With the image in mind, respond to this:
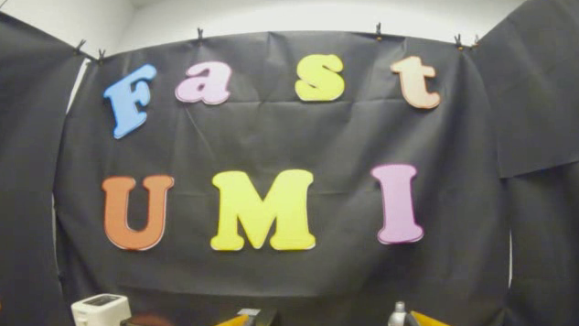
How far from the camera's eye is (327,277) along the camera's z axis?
888mm

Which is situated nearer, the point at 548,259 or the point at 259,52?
the point at 548,259

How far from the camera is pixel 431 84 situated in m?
1.11

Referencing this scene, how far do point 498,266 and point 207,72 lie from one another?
1452mm

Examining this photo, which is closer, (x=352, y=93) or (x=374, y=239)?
(x=374, y=239)

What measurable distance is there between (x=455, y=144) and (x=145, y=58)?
1.39m

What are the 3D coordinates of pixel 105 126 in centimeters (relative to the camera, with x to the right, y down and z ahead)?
(-75.7, -19.7, 103.6)

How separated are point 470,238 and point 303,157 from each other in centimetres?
69.7

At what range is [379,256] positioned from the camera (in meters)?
0.90

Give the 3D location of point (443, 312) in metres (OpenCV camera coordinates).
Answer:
(0.537, 0.586, 0.807)

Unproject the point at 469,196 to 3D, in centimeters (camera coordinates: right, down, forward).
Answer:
(66.1, 12.1, 93.4)

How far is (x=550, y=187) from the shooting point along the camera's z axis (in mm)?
682

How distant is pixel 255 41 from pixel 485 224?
1271 millimetres

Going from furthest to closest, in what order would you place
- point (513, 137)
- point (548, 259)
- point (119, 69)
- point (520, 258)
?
1. point (119, 69)
2. point (513, 137)
3. point (520, 258)
4. point (548, 259)

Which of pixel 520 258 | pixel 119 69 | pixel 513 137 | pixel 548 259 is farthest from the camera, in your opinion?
pixel 119 69

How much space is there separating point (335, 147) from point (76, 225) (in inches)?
40.60

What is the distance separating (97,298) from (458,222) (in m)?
1.35

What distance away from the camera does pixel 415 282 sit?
0.86 meters

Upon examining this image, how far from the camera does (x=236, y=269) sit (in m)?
0.91

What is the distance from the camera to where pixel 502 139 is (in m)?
0.95

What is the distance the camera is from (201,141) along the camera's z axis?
1.06m

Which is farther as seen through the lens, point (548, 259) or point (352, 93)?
point (352, 93)

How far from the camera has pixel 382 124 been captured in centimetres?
104.3
